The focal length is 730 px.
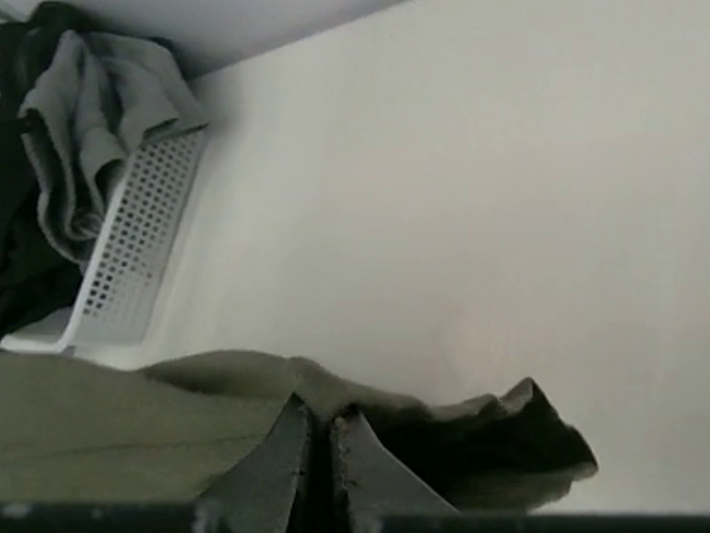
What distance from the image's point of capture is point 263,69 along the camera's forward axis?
2.730 ft

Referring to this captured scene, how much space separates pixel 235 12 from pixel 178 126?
159 millimetres

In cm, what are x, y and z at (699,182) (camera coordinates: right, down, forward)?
(21.9, -5.5, 47.3)

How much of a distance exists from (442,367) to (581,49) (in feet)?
0.871

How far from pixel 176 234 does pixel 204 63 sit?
0.845ft

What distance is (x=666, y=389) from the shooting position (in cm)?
44.0

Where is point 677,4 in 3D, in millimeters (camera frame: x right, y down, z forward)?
(229, -187, 529)

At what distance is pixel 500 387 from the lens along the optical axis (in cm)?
50.9

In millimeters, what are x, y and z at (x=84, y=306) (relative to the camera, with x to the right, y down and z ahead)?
(-280, 38, 728)

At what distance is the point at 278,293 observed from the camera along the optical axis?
685mm

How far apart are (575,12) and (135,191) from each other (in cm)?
46.3

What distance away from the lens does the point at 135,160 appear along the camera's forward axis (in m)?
0.762

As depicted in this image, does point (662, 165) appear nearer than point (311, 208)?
Yes

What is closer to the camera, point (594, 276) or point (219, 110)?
point (594, 276)

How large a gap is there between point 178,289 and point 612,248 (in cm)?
47.4

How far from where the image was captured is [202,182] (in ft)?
2.727

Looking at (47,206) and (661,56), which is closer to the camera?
(661,56)

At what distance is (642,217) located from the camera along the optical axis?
0.488 m

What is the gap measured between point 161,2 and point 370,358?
517mm

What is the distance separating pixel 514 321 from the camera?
0.520 m

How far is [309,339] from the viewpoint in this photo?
64.0 centimetres
